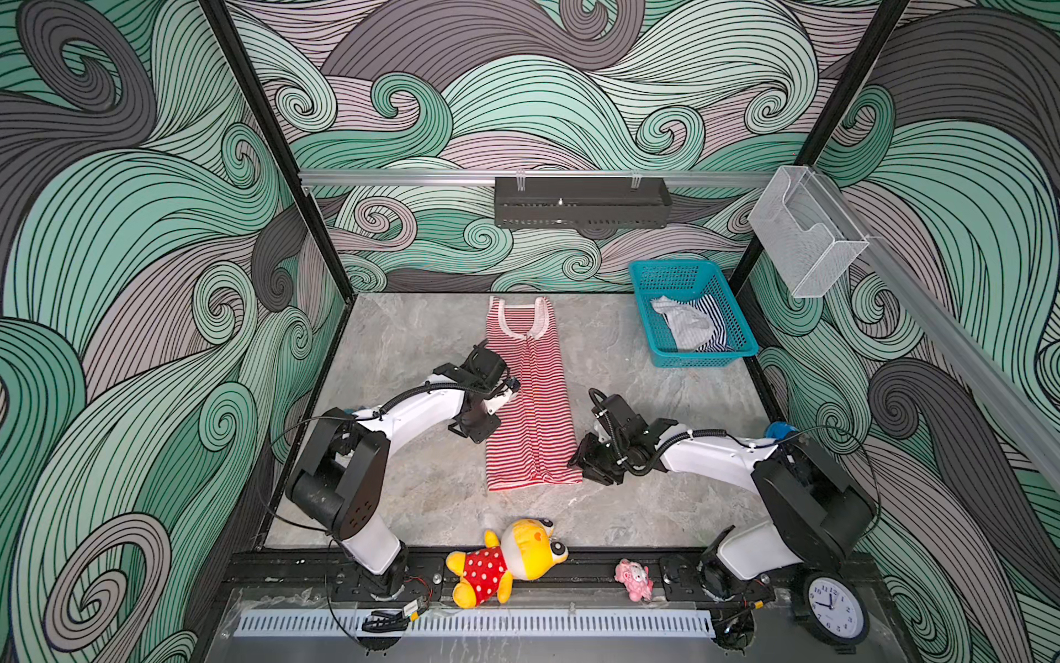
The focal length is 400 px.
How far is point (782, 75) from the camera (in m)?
0.807
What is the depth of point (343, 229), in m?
1.101
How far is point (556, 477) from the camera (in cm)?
86.5
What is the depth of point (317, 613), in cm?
71.8
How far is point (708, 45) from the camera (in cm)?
77.9
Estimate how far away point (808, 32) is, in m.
0.752
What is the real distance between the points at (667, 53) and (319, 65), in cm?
69.0
